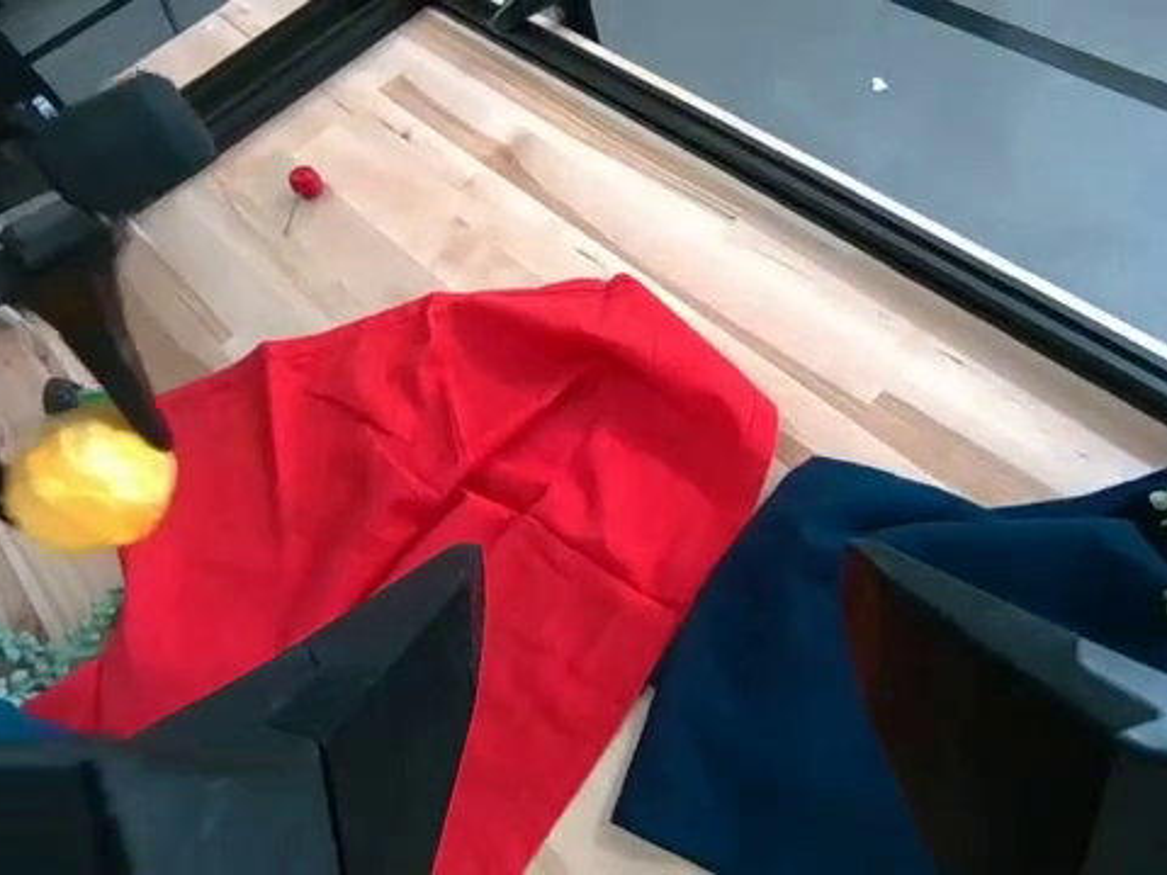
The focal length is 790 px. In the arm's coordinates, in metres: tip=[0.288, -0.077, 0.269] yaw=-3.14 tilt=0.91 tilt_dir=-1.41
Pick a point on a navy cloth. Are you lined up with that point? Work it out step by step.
Navy cloth: pixel (759, 791)
Going straight down, the gripper lands at: (751, 798)
Gap right in the picture ≈ 0.003 m
Gap up in the picture ≈ 0.002 m
Picture right, in the arm's axes = (cos(yaw), sin(yaw)) = (cos(-3.14), sin(-3.14)) = (-1.000, -0.002)
Picture up, in the arm's axes = (-sin(yaw), cos(yaw)) = (0.002, -1.000)
Move = gap right · picture right + gap up · picture up = 0.003 · (-1.000, -0.002) + 0.002 · (0.002, -1.000) = (-0.003, -0.002) m
New position = tip + move = (0.288, -0.077) + (-0.003, -0.002) = (0.285, -0.079) m
Length of the move = √((-0.003)² + (-0.002)²) = 0.004 m
Lined up (within 0.02 m)? 0.004 < 0.02, so yes
